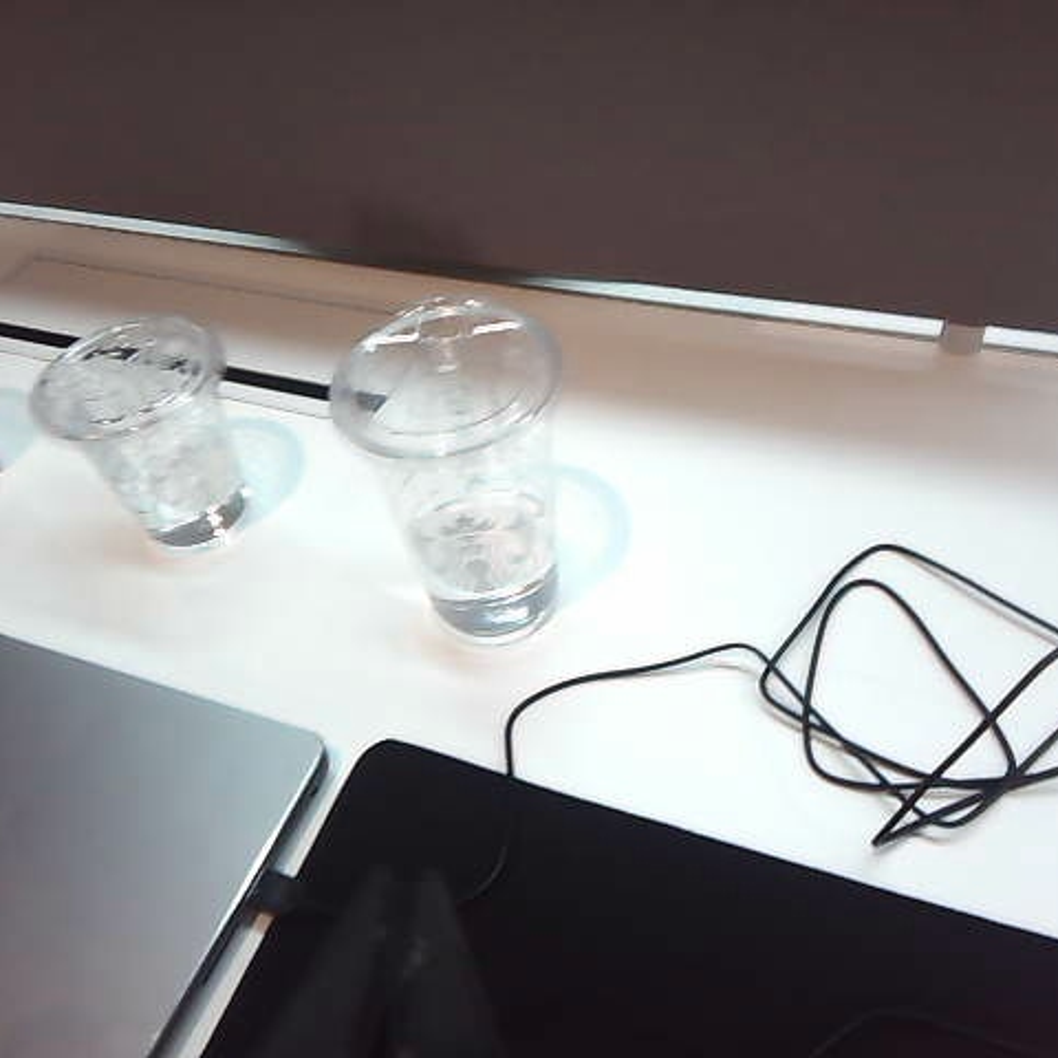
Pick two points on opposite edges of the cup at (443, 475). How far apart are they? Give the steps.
Real span ~ 15.1 cm
Edge pixels: (442, 617), (446, 300)
Span in pixels = sqrt((446 - 442)**2 + (617 - 300)**2) = 317 px
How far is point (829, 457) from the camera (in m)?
0.544
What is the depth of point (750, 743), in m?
0.437
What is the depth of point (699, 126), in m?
0.531
